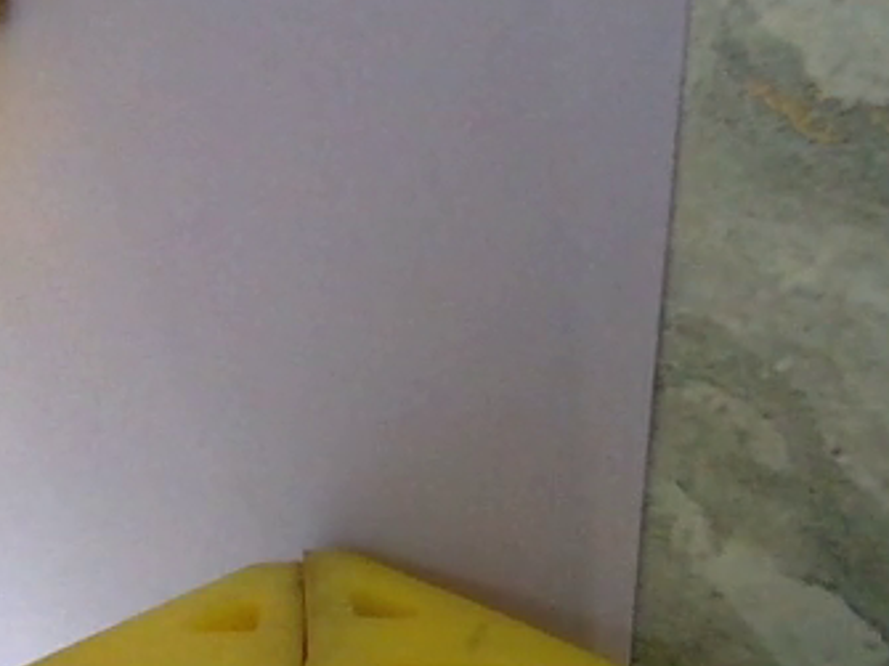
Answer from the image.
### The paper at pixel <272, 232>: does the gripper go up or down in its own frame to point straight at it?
up

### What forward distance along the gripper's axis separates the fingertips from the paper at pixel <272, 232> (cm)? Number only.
1.3

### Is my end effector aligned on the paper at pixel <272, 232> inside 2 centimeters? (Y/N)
N

